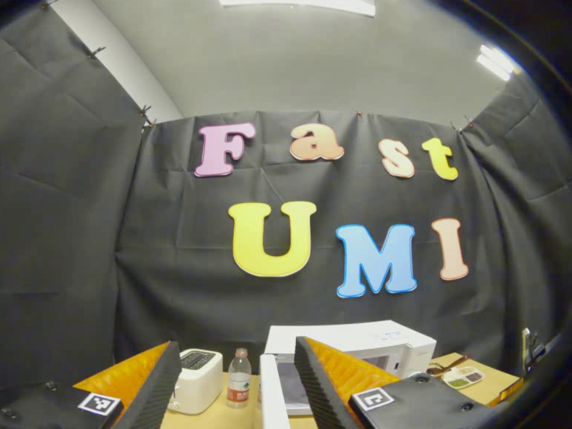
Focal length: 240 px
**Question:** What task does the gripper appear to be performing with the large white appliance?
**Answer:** Opening or closing its door

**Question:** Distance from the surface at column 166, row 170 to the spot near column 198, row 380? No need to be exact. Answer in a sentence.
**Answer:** The distance of the spot near column 198, row 380 from the surface at column 166, row 170 is about 102cm.

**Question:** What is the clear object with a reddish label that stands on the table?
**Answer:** A plastic bottle

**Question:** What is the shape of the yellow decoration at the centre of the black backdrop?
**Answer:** It is shaped like the capital letter U.

